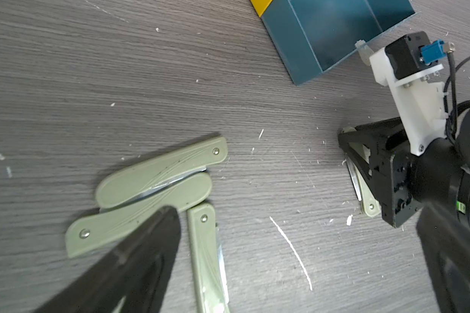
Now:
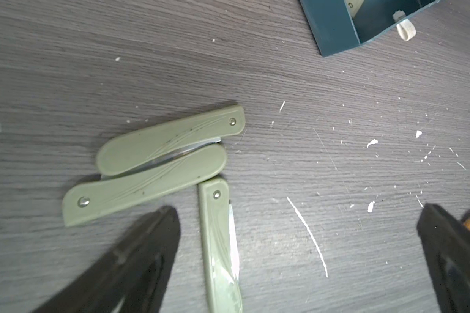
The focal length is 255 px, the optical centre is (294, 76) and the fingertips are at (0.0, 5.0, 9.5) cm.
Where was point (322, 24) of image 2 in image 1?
[291, 58]
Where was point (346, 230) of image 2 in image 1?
[327, 243]
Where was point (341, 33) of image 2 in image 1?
[307, 65]
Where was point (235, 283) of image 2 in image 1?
[225, 301]
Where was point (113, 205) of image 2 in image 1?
[111, 235]
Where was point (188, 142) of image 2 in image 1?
[177, 173]
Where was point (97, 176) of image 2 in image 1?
[96, 210]
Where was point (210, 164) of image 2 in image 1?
[197, 191]
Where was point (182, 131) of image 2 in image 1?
[171, 163]
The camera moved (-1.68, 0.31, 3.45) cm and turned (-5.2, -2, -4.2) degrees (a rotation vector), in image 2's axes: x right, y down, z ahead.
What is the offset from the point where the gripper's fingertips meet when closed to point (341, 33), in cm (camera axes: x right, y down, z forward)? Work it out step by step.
In image 1: (307, 65)
Lens distortion: small
With the camera's turn undone = (307, 65) rotated by (5.2, 2, 4.2) degrees = (318, 43)
Parallax in x = 318 − 341 = -23 px
Pixels from centre = 318 − 294 = 24 px
Depth = (focal length × move right − pixels from centre × move ahead) / parallax = (255 × (-1.68) − 24 × 3.45) / (-23) = (-428.4 − 82.8) / (-23) = -511.2 / (-23) = 22.2 cm
Right of the camera ≈ 4.1 cm
Down from the camera ≈ -3.5 cm
Offset = (right, down, depth) − fingertips = (4.1, -3.5, 22.2) − (0.0, 5.0, 9.5) = (4.1, -8.5, 12.7) cm
Is that point where the fingertips would close? no
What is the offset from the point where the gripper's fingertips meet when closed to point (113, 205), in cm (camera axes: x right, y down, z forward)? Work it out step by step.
In image 1: (111, 235)
Lens distortion: small, but non-square pixels can throw off triangulation
Depth ≈ 16.3 cm
Right of the camera ≈ -11.6 cm
Down from the camera ≈ 7.7 cm
Offset = (right, down, depth) − fingertips = (-11.6, 7.7, 16.3) − (0.0, 5.0, 9.5) = (-11.6, 2.7, 6.8) cm
Is that point where the fingertips would close? no
